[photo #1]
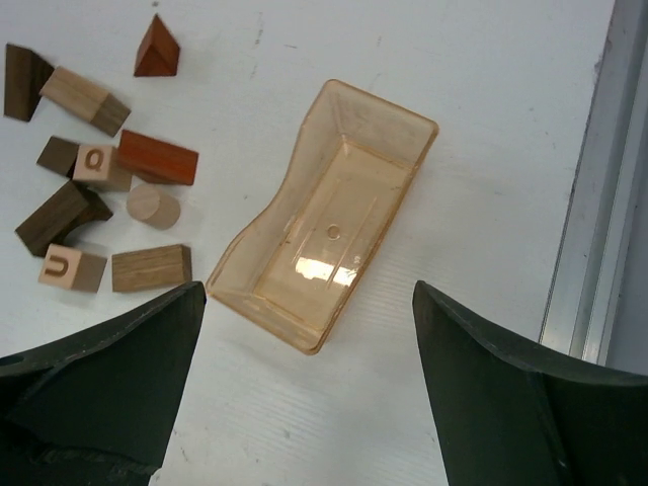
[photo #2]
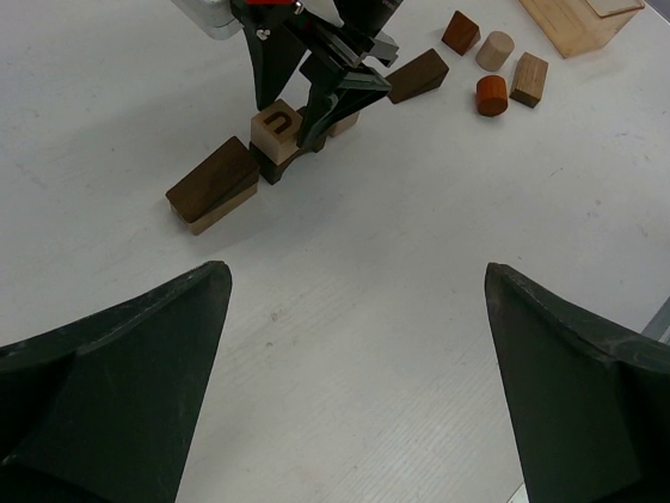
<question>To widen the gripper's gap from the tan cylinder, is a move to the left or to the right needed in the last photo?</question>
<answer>left</answer>
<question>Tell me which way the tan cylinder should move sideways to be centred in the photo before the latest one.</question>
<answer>right</answer>
